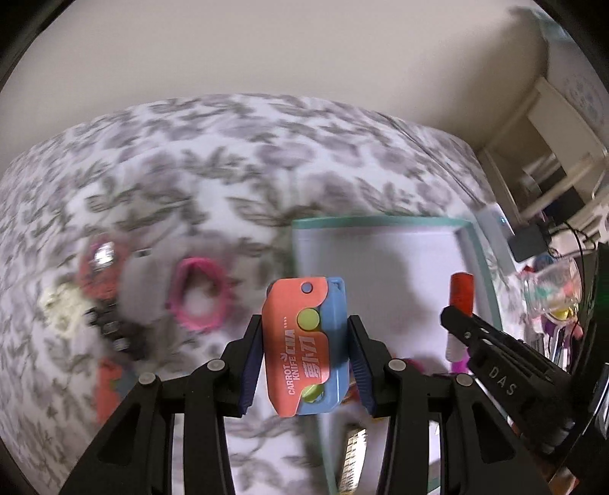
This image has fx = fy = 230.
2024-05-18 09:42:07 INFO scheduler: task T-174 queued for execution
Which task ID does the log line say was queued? T-174
the depth at the spot at 292,261? about 21.6 cm
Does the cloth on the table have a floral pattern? Yes, it does.
Does the spot at pixel 113,331 or the teal-rimmed white tray at pixel 380,222 sit farther from the camera? the teal-rimmed white tray
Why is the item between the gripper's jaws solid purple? It isn't purple; it's orange and blue.
Quick one: how much further out is the spot at 442,132 than the spot at pixel 461,291? about 20.4 cm
How far does the camera sit from the spot at 172,245? about 20.2 cm
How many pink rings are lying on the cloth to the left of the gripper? One.
